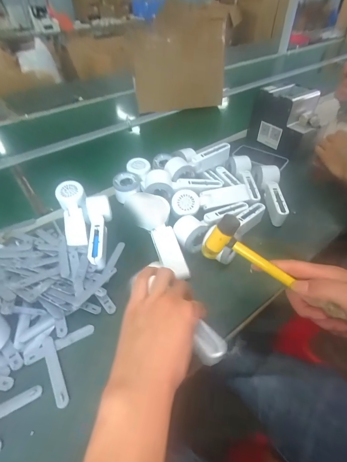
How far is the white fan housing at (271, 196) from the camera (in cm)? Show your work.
Edge pixels: (263, 165), (278, 226)
True span: about 14.4 cm
Apparent span = sqrt((278 - 263)^2 + (226 - 165)^2) = 63 px
Focal length: about 240 px
Distance = focal length * true span / apparent span = 240 * 14.4 / 63 = 54.9 cm
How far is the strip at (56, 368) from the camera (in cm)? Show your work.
Edge pixels: (46, 337), (64, 408)
True span: about 9.8 cm
Apparent span = sqrt((64 - 46)^2 + (408 - 337)^2) = 73 px
Distance = focal length * true span / apparent span = 240 * 9.8 / 73 = 32.2 cm
